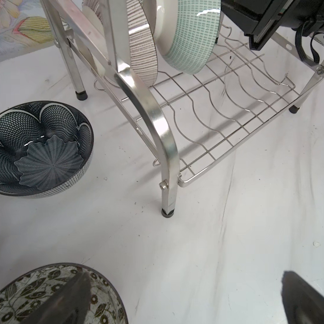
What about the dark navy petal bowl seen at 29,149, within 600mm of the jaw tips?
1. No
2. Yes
2
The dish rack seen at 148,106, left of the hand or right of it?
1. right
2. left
2
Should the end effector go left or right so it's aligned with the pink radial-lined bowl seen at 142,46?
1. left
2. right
1
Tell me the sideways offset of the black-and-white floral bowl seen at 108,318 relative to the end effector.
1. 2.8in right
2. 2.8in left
2
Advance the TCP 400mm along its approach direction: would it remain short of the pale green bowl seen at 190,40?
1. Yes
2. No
2
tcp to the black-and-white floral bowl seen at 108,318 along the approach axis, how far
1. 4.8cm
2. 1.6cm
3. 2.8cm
1
